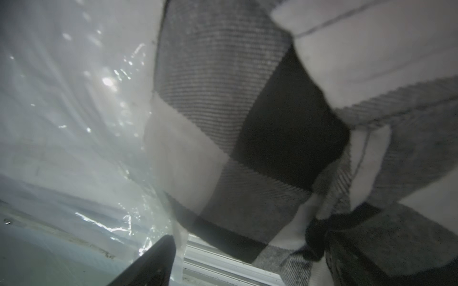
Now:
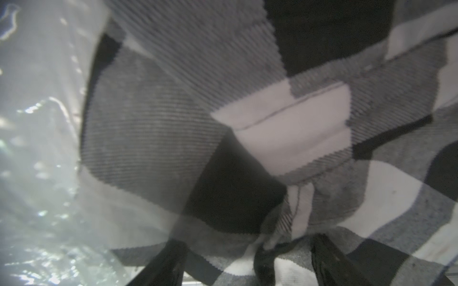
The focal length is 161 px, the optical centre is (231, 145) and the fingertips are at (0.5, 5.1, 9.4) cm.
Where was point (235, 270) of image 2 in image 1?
[280, 243]
